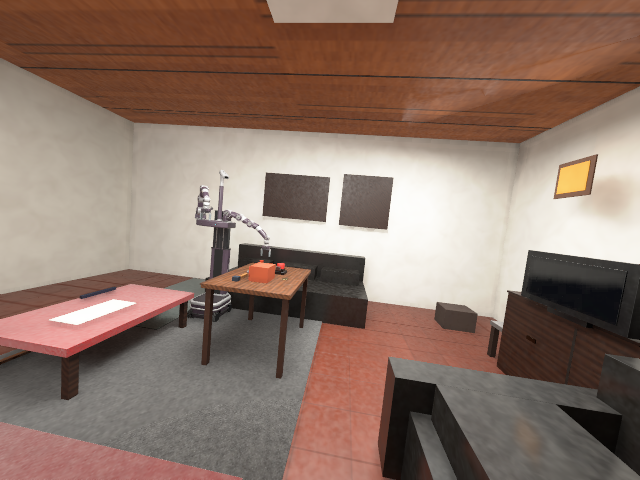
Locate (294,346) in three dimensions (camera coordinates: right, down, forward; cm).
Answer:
(-28.2, 117.8, 249.3)

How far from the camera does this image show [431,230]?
4135 millimetres

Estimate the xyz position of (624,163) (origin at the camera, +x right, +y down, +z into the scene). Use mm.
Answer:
(3181, -799, 2354)

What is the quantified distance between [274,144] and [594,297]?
455.1 centimetres

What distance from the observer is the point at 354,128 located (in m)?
3.937

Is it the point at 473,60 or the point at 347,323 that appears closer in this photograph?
the point at 473,60

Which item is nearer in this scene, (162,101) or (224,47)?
(224,47)

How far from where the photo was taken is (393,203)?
4.183m

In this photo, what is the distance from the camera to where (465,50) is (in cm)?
206.5

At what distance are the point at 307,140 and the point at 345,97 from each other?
1407mm

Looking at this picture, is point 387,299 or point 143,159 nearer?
point 387,299

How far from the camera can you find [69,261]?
3.837 meters

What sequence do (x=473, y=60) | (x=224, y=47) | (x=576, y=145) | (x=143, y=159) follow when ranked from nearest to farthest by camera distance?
(x=473, y=60) → (x=224, y=47) → (x=576, y=145) → (x=143, y=159)

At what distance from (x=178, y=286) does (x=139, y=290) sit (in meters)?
1.504

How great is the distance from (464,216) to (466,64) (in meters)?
2.524

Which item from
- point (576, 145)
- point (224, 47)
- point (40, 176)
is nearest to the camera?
point (224, 47)

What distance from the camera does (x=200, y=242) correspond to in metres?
4.682

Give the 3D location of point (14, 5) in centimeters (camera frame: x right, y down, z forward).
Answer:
(-278.9, -214.1, 205.7)

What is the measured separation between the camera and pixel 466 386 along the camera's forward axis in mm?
1218

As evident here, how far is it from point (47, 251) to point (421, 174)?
629.9 centimetres

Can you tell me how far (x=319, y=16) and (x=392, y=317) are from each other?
3.757 metres

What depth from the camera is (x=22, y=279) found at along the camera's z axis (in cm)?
329.4

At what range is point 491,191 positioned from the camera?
3977 millimetres
